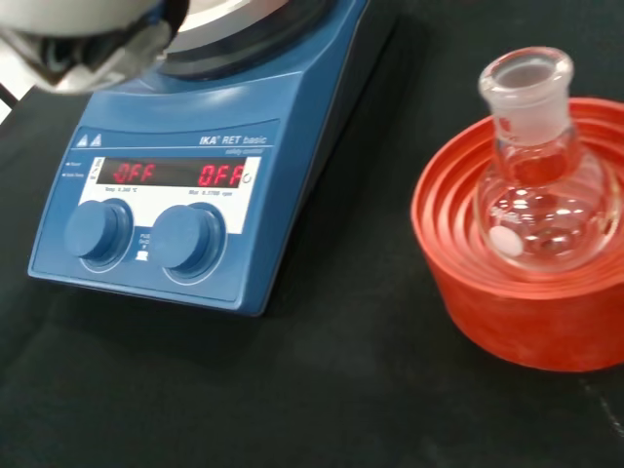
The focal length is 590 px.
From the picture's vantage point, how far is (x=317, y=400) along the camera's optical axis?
9.81 inches

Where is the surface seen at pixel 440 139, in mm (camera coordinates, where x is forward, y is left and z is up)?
(321, -68, 51)

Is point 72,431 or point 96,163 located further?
point 96,163

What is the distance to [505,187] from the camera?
207mm

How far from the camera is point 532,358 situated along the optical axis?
8.58 inches

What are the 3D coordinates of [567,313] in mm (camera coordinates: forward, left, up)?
(191, -80, -25)

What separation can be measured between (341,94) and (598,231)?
0.553ft

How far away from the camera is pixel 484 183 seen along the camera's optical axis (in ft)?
0.718

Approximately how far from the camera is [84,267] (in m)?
0.322

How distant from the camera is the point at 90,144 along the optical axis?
0.354 metres

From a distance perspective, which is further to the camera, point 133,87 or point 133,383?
point 133,87

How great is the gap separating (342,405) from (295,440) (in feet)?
0.077

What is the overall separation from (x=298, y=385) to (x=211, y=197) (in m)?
0.100

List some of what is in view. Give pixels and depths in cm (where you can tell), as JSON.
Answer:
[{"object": "red ribbed stand", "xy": [526, 293], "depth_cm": 19.0}, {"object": "small clear round-bottom flask", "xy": [534, 186]}, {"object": "blue hotplate stirrer", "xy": [194, 166], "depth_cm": 30.5}]

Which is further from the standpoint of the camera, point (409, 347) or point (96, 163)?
point (96, 163)

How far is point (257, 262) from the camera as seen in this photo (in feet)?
0.893

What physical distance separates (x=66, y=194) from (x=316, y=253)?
15.4 cm

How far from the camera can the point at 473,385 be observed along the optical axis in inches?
8.96
